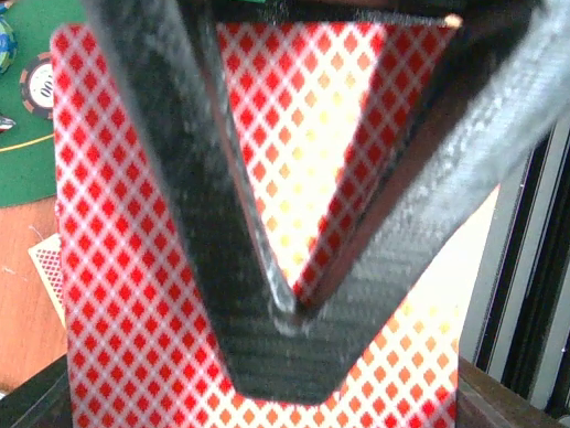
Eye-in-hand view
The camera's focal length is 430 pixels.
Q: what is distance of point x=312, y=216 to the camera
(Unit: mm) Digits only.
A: 67
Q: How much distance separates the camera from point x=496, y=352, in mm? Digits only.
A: 262
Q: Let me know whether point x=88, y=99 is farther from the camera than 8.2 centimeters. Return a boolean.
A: False
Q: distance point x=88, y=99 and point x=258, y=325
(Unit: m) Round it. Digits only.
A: 0.04
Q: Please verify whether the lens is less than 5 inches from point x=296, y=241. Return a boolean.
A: True
